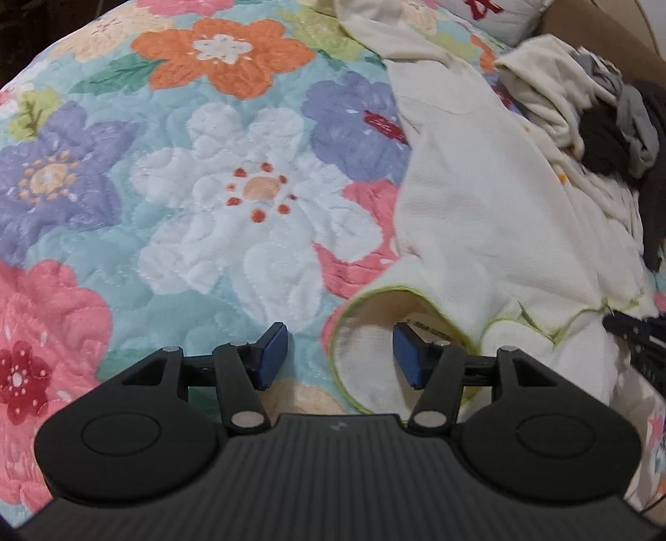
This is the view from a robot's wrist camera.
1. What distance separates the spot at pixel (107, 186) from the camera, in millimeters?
I'd estimate 158 millimeters.
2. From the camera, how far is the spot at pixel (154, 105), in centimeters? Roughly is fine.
The camera is 19 centimeters from the spot at pixel (154, 105).
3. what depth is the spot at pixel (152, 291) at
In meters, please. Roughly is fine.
Around 0.15 meters.
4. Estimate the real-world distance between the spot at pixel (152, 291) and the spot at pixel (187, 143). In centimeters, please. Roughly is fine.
I'd say 11 centimeters.
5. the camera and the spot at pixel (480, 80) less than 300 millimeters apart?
no
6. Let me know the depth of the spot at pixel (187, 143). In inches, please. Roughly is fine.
The spot at pixel (187, 143) sits about 8 inches away.
